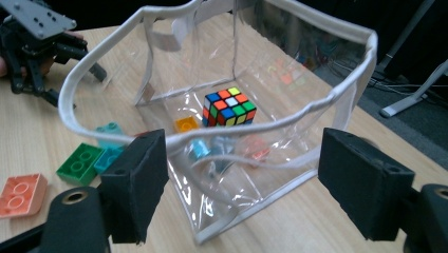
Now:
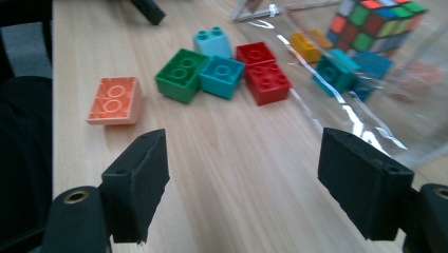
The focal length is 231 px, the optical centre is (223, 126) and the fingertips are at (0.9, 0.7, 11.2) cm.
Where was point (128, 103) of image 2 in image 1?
[30, 198]
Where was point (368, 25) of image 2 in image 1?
[219, 119]
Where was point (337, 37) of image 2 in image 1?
[207, 122]
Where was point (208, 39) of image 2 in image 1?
[105, 132]
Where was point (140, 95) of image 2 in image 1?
[44, 185]
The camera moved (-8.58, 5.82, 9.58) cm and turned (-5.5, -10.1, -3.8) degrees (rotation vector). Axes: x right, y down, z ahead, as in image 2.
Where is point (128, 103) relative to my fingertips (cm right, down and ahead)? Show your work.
Match in image 1: (30, 198)
Lens distortion: small
Corrected for the turn = (30, 198) rotated by (5.5, 10.1, 3.8) degrees = (91, 158)
Shift in y = 158 - 103 = 55 px
Pixels from centre = 158 - 126 = 32 px
Depth = (focal length * move down - pixels from centre * move ahead) / shift = (231 * 5.82 - 32 * 9.58) / 55 = (1344.42 - 306.56) / 55 = 1037.86 / 55 = 18.9 cm
Right of the camera = (x - centre x) * depth / focal length = (128 - 223) * 18.9 / 231 = -7.8 cm
Down from the camera = (y - centre y) * depth / focal length = (103 - 126) * 18.9 / 231 = -1.9 cm
Offset = (right, down, depth) - fingertips = (-7.8, -1.9, 18.9) - (0.9, 0.7, 11.2) = (-8.7, -2.6, 7.7) cm
Between the fingers? no
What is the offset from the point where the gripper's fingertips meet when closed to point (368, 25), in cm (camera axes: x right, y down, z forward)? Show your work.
Match in image 1: (219, 119)
Lens distortion: small
Corrected for the turn = (219, 119) rotated by (5.5, 10.1, 3.8) degrees = (261, 98)
Shift in x = 261 - 368 = -107 px
Pixels from centre = 261 - 223 = 38 px
Depth = (focal length * move right - pixels from centre * move ahead) / shift = (231 * (-8.58) - 38 * 9.58) / (-107) = (-1981.98 - 364.04) / (-107) = -2346.02 / (-107) = 21.9 cm
Right of the camera ≈ 13.9 cm
Down from the camera ≈ -9.7 cm
Offset = (right, down, depth) - fingertips = (13.9, -9.7, 21.9) - (0.9, 0.7, 11.2) = (13.0, -10.4, 10.7) cm
Between the fingers? no
